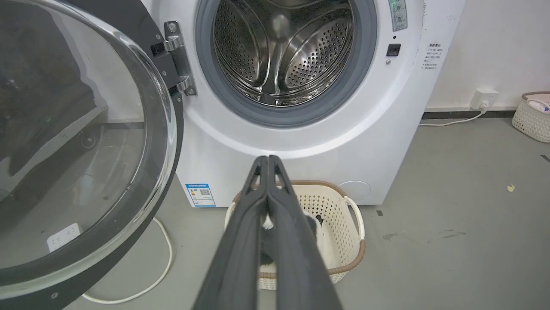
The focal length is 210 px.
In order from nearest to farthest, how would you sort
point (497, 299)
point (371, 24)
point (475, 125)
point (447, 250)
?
1. point (371, 24)
2. point (497, 299)
3. point (447, 250)
4. point (475, 125)

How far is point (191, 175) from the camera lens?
1.931 feet

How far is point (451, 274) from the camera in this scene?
0.514 metres

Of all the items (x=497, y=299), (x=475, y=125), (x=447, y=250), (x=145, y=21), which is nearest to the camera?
(x=145, y=21)

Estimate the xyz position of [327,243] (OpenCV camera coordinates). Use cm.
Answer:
(14.8, 25.1, 56.6)

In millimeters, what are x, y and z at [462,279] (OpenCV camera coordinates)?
(480, 324, 502)

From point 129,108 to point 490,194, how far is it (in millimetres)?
1069

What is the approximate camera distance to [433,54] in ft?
1.221

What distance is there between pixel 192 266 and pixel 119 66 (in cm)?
51.8

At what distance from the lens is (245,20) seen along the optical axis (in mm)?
662

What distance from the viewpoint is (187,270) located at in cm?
56.2

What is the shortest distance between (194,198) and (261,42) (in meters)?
0.561

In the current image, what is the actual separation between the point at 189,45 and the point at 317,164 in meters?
0.392

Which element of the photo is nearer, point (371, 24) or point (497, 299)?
point (371, 24)

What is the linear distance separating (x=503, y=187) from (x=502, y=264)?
338 millimetres

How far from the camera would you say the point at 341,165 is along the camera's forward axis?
1.801ft

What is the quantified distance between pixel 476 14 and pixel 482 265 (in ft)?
2.987

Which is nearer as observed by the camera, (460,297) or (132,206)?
(132,206)

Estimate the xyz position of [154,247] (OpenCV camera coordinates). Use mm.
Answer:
(-352, 288, 616)

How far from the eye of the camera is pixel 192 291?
0.509m

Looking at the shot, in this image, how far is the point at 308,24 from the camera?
2.212 feet

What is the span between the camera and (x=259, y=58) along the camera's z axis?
74.7 centimetres

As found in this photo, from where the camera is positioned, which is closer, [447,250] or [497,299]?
[497,299]
